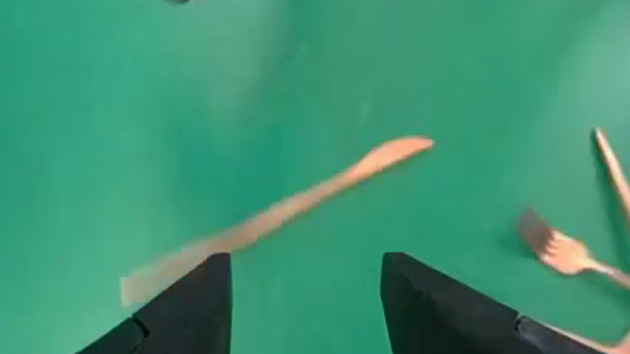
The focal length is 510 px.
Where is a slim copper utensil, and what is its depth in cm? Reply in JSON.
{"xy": [154, 278], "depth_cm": 28.9}
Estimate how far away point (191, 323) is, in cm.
7.2
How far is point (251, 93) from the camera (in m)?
0.355
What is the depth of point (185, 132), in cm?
33.5
